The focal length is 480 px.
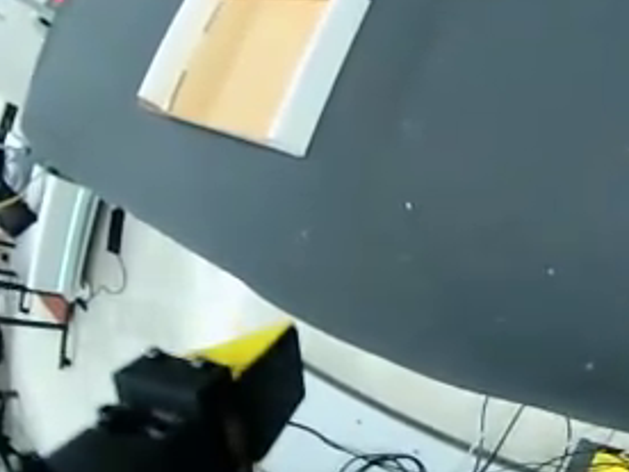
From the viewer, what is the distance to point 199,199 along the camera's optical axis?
0.43 meters

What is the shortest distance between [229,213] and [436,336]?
0.20 m

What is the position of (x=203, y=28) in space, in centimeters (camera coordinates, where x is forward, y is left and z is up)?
(46.3, 12.8, 20.6)

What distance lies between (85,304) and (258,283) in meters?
1.82

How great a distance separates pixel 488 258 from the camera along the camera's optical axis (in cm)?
27.7

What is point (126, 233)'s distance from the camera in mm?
1776

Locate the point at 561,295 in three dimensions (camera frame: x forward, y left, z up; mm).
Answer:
(250, -140, -39)

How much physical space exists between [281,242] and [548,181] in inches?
7.84

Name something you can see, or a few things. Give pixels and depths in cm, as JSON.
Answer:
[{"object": "box", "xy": [254, 60], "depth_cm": 41.5}]

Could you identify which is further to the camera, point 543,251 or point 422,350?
point 422,350

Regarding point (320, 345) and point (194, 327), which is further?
point (194, 327)

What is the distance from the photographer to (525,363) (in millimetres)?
257

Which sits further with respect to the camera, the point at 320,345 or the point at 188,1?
the point at 320,345

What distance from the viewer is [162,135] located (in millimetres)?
475

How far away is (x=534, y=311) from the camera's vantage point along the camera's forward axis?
258 millimetres

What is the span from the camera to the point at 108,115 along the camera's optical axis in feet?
1.82

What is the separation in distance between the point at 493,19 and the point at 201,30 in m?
0.31

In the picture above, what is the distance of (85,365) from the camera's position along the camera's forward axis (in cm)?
187.5
